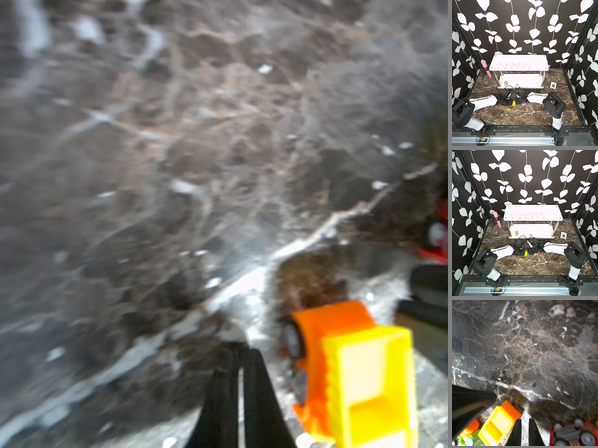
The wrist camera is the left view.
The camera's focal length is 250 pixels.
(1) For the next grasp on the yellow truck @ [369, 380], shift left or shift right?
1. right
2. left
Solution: 1
